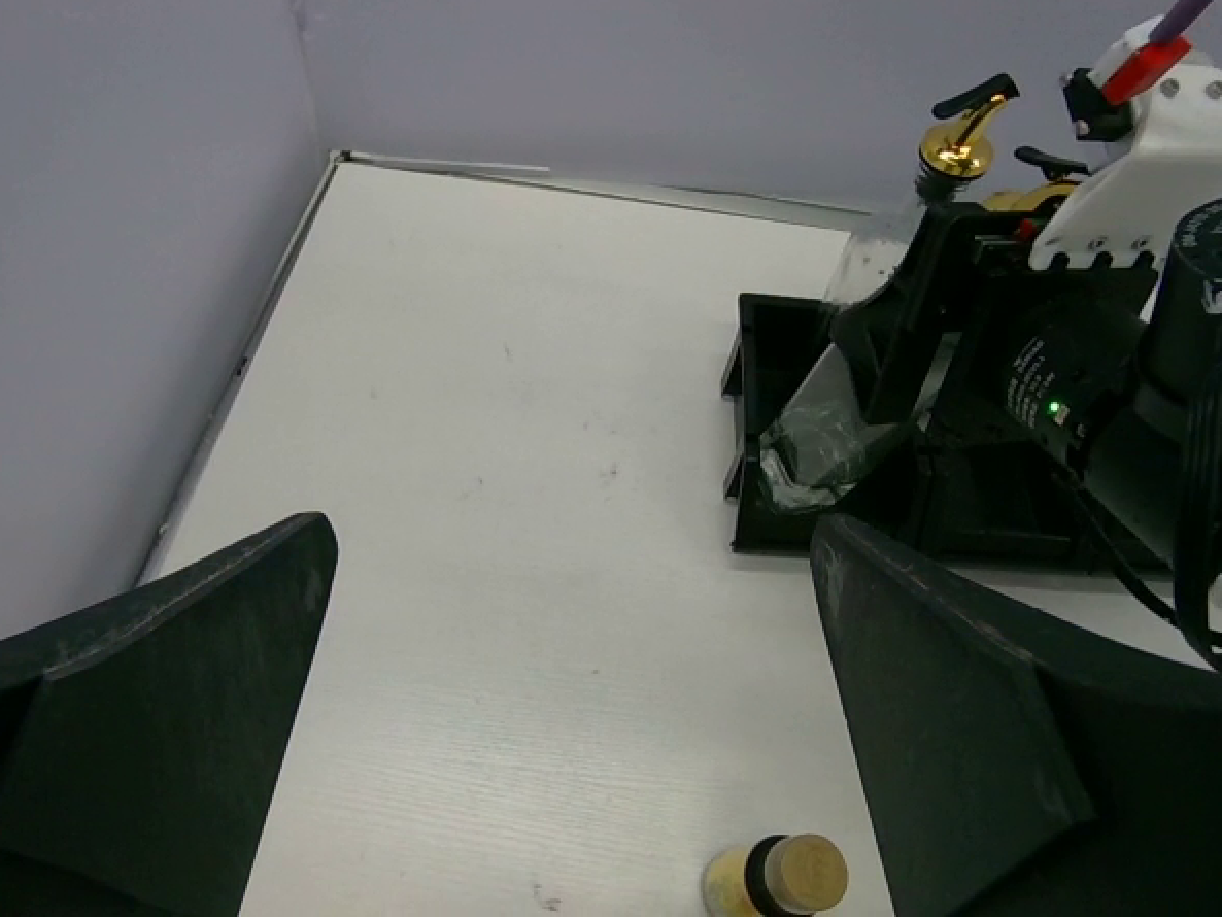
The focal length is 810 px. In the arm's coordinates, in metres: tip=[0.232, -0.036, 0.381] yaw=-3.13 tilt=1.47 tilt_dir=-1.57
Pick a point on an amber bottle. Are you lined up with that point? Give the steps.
Amber bottle: at (779, 878)
Where the gripper would land if it went straight down: (556, 824)
Offset right in the image ≈ 0.089 m
Offset up in the image ≈ -0.039 m
Image right, in the arm's axes = (cos(yaw), sin(yaw)) = (cos(-3.13), sin(-3.13)) = (-1.000, -0.012)
Image up, in the arm's axes = (-sin(yaw), cos(yaw)) = (0.012, -1.000)
Move = offset right × image right + offset up × image up = 0.089 × (-1.000, -0.012) + (-0.039) × (0.012, -1.000) = (-0.089, 0.038) m
New position = tip + move = (0.232, -0.036) + (-0.089, 0.038) = (0.143, 0.002) m
Length of the move = √((-0.089)² + 0.038²) = 0.097 m
Lined up (within 0.02 m)? 0.097 ≥ 0.02, so no
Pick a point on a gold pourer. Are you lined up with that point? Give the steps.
Gold pourer: at (963, 134)
Where the gripper would land if it went straight down: (556, 824)
Offset right in the image ≈ 0.183 m
Offset up in the image ≈ 0.266 m
Image right, in the arm's axes = (cos(yaw), sin(yaw)) = (cos(-3.13), sin(-3.13)) = (-1.000, -0.012)
Image up, in the arm's axes = (-sin(yaw), cos(yaw)) = (0.012, -1.000)
Move = offset right × image right + offset up × image up = 0.183 × (-1.000, -0.012) + 0.266 × (0.012, -1.000) = (-0.180, -0.268) m
New position = tip + move = (0.232, -0.036) + (-0.180, -0.268) = (0.052, -0.304) m
Length of the move = √((-0.180)² + (-0.268)²) = 0.323 m
Lined up (within 0.02 m)? 0.323 ≥ 0.02, so no
